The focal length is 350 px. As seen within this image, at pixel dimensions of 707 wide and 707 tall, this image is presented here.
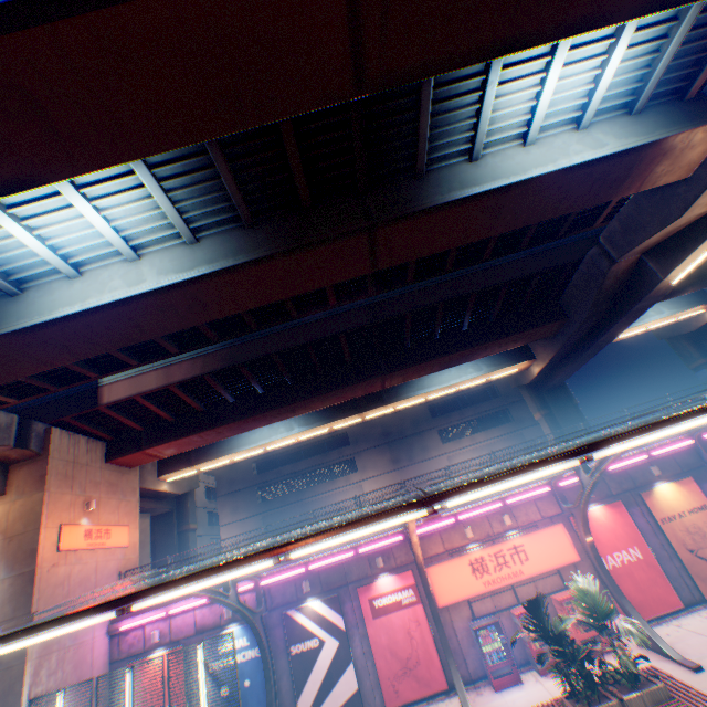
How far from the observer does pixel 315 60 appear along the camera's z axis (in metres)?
6.34

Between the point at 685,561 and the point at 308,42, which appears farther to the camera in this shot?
the point at 685,561

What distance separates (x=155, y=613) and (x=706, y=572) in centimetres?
2455

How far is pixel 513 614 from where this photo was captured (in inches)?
582

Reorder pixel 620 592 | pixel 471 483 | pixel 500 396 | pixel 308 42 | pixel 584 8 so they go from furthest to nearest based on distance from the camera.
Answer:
pixel 500 396, pixel 620 592, pixel 584 8, pixel 308 42, pixel 471 483

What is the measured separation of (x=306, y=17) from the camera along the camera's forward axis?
19.0 feet

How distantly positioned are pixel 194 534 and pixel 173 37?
3085 centimetres

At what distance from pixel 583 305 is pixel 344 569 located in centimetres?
1819

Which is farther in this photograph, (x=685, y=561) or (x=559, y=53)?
(x=685, y=561)

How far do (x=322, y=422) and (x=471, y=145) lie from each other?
18.9 meters

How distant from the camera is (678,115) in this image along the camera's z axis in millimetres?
10742

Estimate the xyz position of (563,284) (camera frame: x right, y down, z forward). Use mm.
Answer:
(12009, -3940, 20172)

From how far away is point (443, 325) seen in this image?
66.3ft

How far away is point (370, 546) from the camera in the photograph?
16031 mm

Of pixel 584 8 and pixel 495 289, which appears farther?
pixel 495 289

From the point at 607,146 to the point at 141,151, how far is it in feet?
40.5

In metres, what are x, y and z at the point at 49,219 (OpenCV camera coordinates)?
(-7.76, -3.42, 9.01)

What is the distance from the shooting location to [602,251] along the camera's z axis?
16.9 metres

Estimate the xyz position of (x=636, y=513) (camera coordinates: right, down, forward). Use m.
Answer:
(13.21, 7.44, 16.48)

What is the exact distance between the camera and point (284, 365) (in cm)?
1869

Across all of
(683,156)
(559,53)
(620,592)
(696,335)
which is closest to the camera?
(559,53)

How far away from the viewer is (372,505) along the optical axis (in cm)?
814

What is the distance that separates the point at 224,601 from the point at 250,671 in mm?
5630
